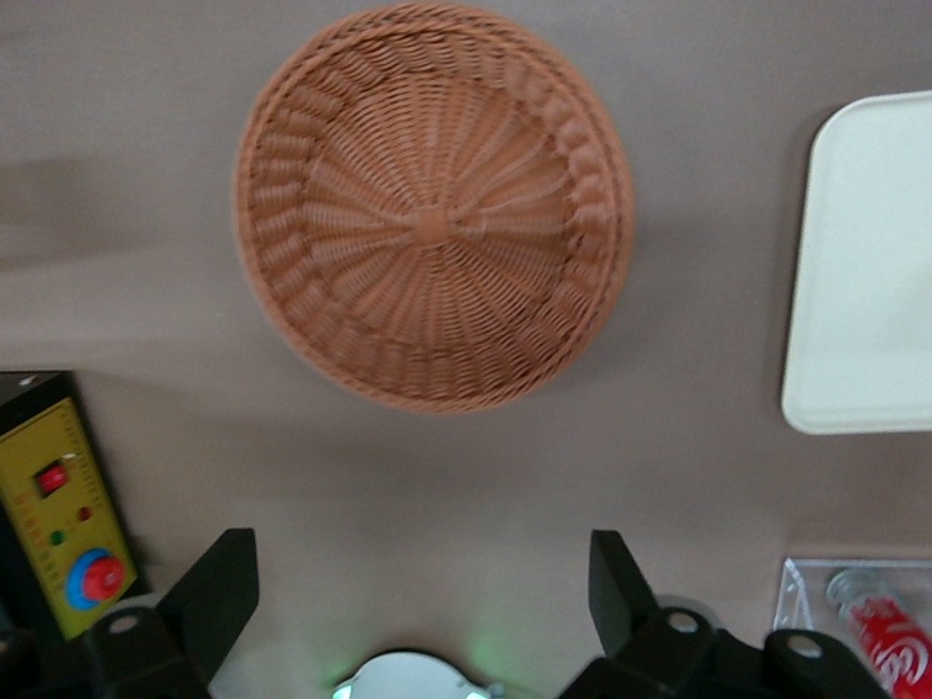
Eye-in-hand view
How far in the gripper's pointing direction does the basket seen at (x=433, y=219) lie beyond the fingertips (centimeters)? Answer in JSON. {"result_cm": 30.7}
wrist cam says up or down from the tool axis for the basket seen at (x=433, y=219)? Answer in JSON. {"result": "up"}
